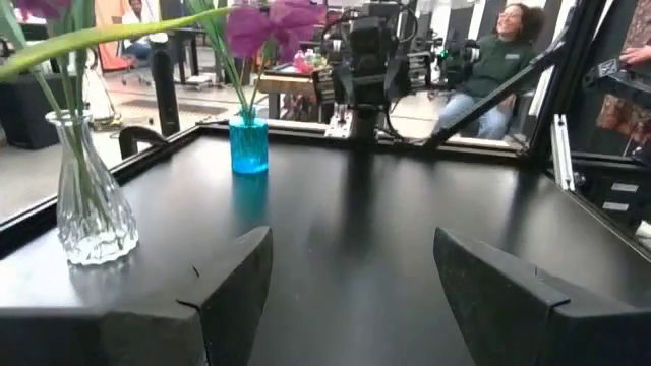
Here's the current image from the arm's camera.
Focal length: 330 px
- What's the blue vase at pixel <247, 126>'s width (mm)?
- 60 millimeters
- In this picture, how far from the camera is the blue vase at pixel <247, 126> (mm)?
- 532 millimeters
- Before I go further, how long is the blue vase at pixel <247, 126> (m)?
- 0.099 meters
